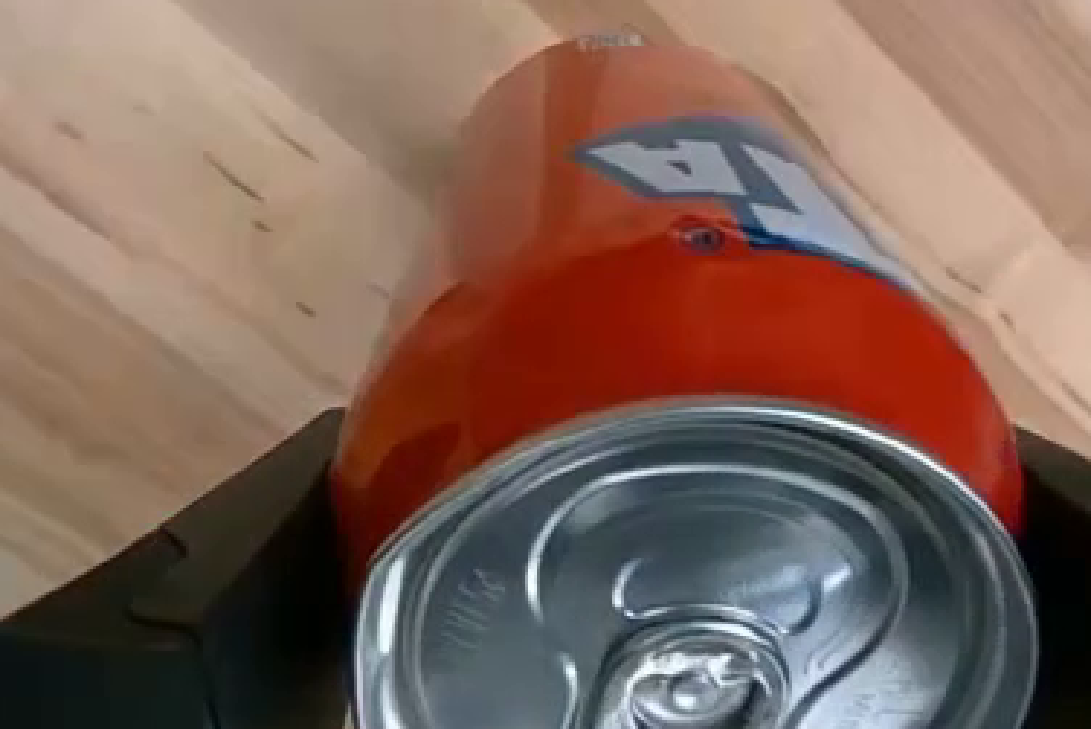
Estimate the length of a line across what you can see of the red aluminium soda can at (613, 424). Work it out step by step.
Actual size ≈ 5.7 cm
Opposite edges: (346, 424), (1008, 424)
Size in the image = 1008 - 346 = 662 px
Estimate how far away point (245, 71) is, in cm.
18.2
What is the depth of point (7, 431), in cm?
19.5
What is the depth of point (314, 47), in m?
0.183
